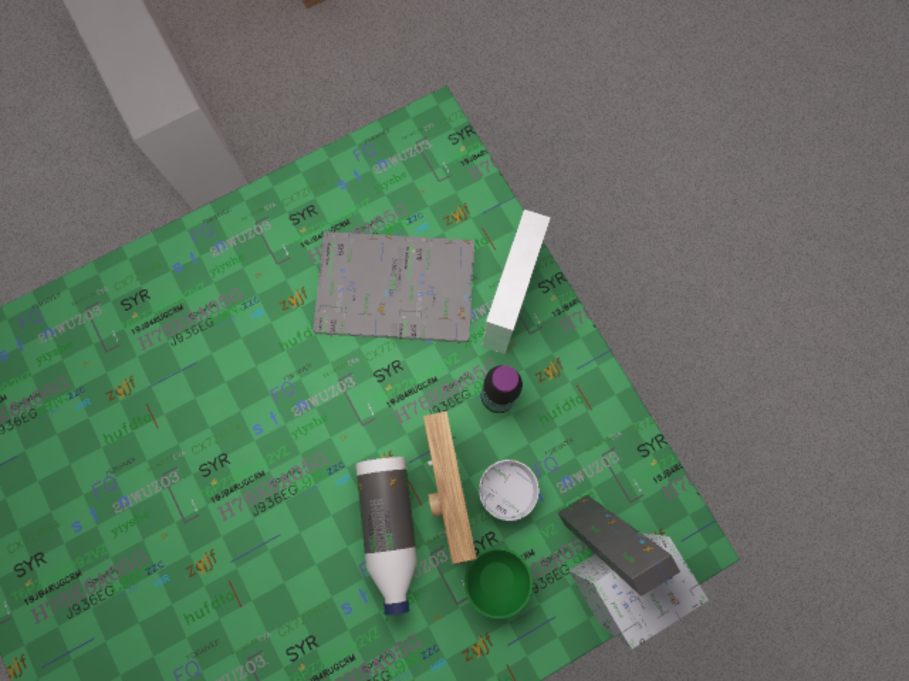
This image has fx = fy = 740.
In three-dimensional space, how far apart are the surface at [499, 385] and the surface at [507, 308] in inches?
3.6 inches

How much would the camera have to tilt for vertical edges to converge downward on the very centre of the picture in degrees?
13°

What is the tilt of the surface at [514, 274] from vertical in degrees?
90°

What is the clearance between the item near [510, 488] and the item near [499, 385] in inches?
2.5 inches

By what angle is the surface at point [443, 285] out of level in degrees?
0°

